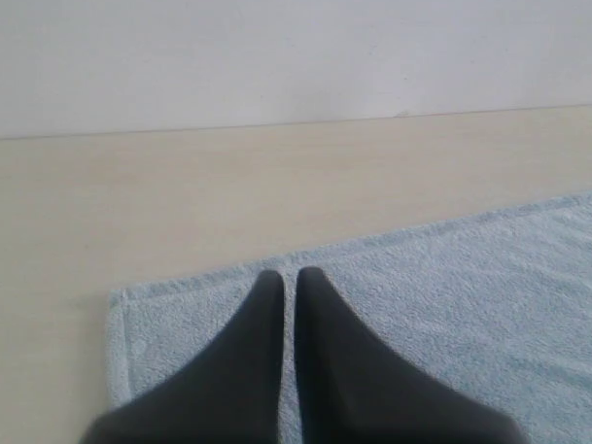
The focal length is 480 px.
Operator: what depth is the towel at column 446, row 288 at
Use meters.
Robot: about 0.515 meters
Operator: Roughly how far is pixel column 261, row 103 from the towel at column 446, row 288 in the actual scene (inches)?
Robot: about 13.6 inches
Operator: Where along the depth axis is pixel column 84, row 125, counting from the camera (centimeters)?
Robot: about 62.7 centimeters
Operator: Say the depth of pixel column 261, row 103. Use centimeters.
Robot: about 65.9 centimeters
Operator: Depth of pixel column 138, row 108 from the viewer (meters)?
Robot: about 0.624 meters
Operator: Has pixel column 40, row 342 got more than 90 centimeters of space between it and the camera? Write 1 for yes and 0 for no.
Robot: 0
